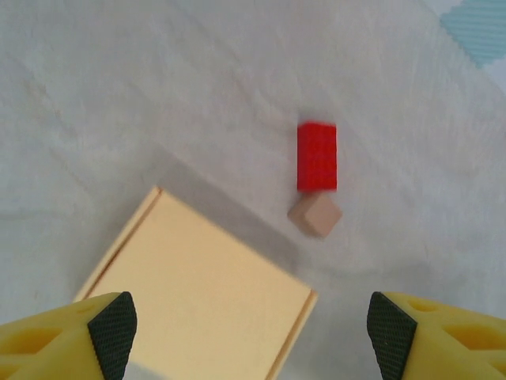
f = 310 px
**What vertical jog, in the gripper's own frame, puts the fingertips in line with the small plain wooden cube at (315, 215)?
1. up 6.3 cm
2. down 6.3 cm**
2.

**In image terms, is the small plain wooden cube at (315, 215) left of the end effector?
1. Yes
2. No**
2.

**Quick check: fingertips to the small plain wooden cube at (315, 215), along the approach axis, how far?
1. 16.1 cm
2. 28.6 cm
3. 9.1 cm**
1.

